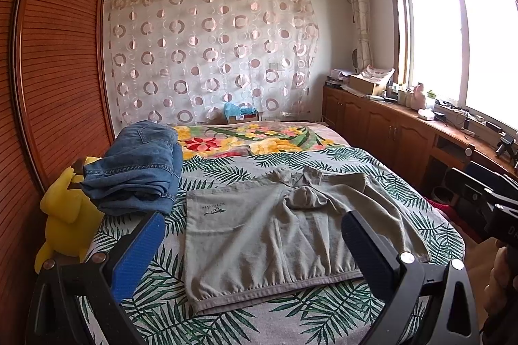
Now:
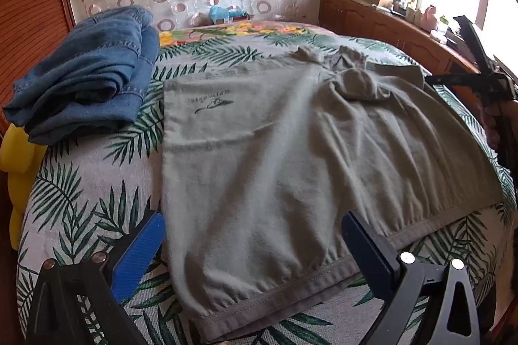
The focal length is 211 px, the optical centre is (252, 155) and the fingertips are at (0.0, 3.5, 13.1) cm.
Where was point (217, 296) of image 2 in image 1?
[204, 293]
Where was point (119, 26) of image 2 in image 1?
[160, 153]
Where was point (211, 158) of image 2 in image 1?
[210, 239]
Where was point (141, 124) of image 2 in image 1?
[173, 217]
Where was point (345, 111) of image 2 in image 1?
[287, 217]
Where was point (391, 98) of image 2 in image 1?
[328, 204]
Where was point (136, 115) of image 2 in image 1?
[170, 211]
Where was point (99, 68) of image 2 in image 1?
[151, 182]
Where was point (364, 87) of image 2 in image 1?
[305, 200]
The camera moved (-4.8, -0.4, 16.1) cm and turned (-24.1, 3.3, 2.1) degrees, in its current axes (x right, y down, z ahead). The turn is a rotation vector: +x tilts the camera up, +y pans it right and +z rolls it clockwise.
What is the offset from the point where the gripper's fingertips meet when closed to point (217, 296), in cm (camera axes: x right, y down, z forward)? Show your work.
Same point in image 1: (204, 293)
Lens distortion: too large to triangulate
Estimated depth ≈ 9.0 cm
Right of the camera ≈ -1.8 cm
Down from the camera ≈ 7.2 cm
From the fingertips = (right, down, depth) − fingertips = (-1.8, 7.2, 9.0) − (0.0, 3.5, 13.1) = (-1.8, 3.7, -4.1) cm
Between the fingers? no
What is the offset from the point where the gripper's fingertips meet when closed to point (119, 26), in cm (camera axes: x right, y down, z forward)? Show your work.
Same point in image 1: (160, 153)
Lens distortion: too large to triangulate
Estimated depth ≈ 16.4 cm
Right of the camera ≈ -14.5 cm
Down from the camera ≈ -14.1 cm
From the fingertips = (right, down, depth) − fingertips = (-14.5, -14.1, 16.4) − (0.0, 3.5, 13.1) = (-14.5, -17.6, 3.3) cm
Between the fingers? no
